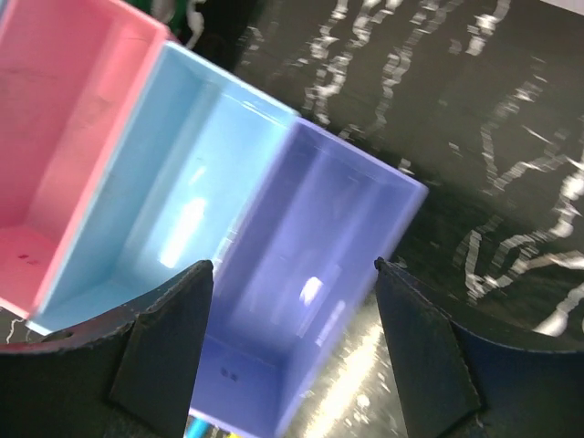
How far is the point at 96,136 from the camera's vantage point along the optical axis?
0.815ft

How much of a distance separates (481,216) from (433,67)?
106 mm

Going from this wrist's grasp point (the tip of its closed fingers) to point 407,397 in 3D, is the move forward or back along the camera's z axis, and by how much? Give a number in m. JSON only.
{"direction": "back", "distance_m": 0.041}

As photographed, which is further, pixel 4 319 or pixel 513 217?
pixel 4 319

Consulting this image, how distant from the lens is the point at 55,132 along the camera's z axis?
24.3 centimetres

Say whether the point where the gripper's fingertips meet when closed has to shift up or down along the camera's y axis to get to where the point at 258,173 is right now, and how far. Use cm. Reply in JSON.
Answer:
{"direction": "up", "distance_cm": 5.3}

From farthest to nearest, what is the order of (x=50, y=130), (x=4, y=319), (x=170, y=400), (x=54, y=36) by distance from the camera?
(x=4, y=319)
(x=50, y=130)
(x=54, y=36)
(x=170, y=400)

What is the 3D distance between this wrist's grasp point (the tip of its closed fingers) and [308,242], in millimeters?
101

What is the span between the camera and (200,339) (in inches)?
5.23

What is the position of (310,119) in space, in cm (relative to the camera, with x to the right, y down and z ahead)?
(1.1, -7.8, 26.9)

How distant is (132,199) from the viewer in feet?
0.758

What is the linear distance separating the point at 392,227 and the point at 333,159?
71 millimetres

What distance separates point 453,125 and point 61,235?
0.283 meters

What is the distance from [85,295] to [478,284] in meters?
0.253

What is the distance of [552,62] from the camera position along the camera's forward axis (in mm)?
218

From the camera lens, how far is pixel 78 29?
21.9cm

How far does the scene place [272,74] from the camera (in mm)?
279

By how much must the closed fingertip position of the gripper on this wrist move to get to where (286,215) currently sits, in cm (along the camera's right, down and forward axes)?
(-0.4, -2.4, 9.8)

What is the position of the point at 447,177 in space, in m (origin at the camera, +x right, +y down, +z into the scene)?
(0.101, -0.030, 0.237)

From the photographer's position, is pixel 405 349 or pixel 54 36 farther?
pixel 54 36

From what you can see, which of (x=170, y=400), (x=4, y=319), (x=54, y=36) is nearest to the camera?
(x=170, y=400)

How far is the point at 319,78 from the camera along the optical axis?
0.266m

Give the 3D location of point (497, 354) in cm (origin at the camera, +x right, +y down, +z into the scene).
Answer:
(3.4, 2.2, 5.9)

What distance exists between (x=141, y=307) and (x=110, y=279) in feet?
0.605

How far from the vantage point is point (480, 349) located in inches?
2.56

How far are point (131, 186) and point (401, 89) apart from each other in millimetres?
190
